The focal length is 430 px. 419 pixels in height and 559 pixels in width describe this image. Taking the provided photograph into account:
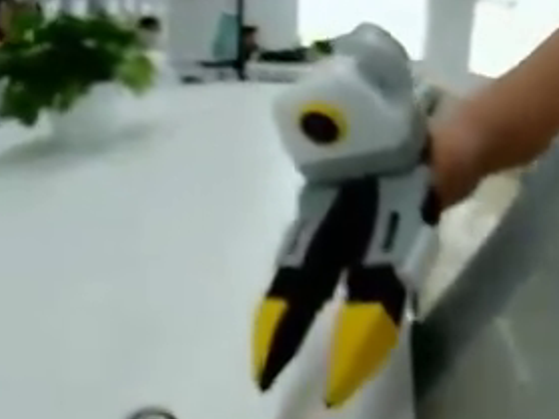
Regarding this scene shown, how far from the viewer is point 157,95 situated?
1434 mm

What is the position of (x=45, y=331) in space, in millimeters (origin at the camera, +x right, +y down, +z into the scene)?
(-178, 87, 279)

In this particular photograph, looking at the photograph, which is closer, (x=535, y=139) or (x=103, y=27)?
(x=535, y=139)

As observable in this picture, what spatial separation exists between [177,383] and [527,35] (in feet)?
18.39

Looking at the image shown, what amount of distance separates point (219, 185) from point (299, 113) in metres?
0.37

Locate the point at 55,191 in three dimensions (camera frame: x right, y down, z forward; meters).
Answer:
(-0.321, -0.038, 0.558)

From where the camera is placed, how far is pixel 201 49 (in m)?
4.70

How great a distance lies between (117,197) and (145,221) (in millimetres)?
92

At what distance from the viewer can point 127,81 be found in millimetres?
767

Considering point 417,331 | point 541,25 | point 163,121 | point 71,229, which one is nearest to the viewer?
point 417,331

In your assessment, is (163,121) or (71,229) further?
(163,121)

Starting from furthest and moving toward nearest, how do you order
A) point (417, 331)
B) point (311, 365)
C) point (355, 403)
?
point (417, 331), point (311, 365), point (355, 403)

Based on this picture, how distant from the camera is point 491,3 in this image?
4281mm

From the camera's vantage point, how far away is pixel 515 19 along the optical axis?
167.77 inches

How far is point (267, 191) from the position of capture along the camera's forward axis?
1.843 feet

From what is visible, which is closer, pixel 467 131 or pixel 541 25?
pixel 467 131

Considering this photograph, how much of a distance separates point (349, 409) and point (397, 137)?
6.29 inches

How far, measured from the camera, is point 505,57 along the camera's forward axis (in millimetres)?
4439

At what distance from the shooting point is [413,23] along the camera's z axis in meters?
4.53

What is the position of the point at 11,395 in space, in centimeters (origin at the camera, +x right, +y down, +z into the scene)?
(-17.4, 11.3, 21.6)

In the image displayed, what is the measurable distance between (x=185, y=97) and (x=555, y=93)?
126.9 cm

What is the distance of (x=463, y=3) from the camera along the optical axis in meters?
4.36

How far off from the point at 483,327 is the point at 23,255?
1.405 feet
